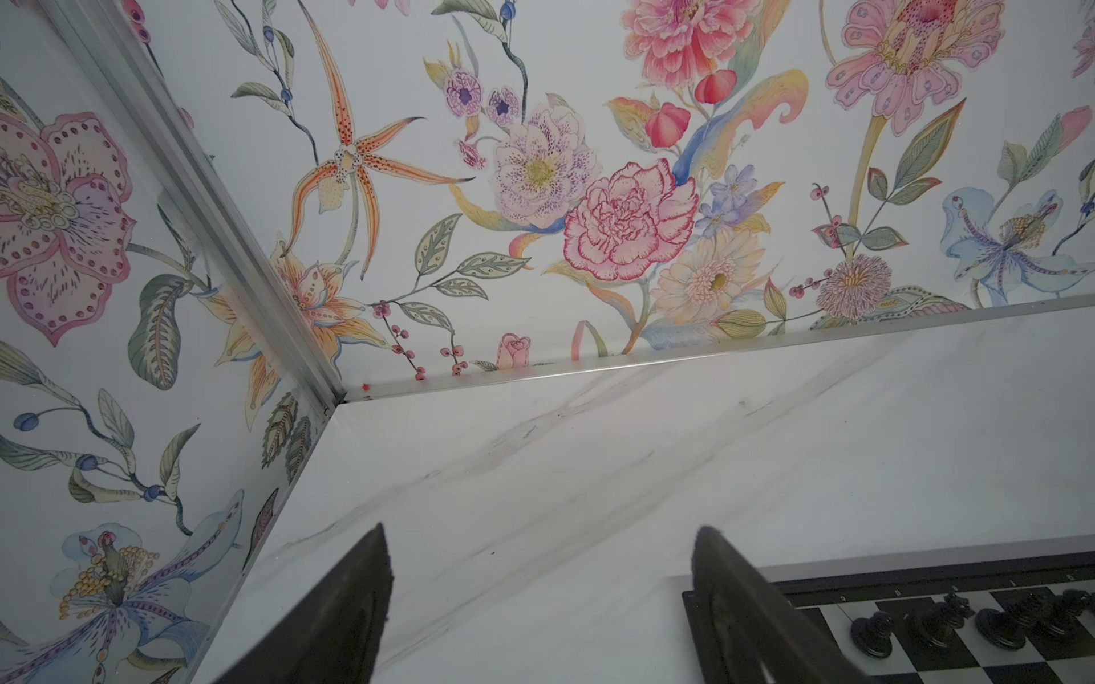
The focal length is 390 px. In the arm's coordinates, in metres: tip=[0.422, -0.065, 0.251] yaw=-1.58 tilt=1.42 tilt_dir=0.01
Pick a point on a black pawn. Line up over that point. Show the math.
Black pawn: at (872, 630)
Going straight down, the gripper lands: below the image
Gap right in the image ≈ 0.175 m
Gap up in the image ≈ 0.043 m
Image right, in the arm's axes = (cos(yaw), sin(yaw)) = (cos(-1.58), sin(-1.58)) = (-0.009, -1.000)
Image up, in the arm's axes = (-sin(yaw), cos(yaw)) = (1.000, -0.009)
Move = gap right × image right + gap up × image up = 0.175 × (-0.009, -1.000) + 0.043 × (1.000, -0.009) = (0.041, -0.175) m
New position = tip + move = (0.422, -0.065) + (0.041, -0.175) = (0.463, -0.240) m
Distance to move = √(0.041² + (-0.175)²) = 0.180 m
Lined up to begin with (within 0.02 m)? 0.180 ≥ 0.02, so no
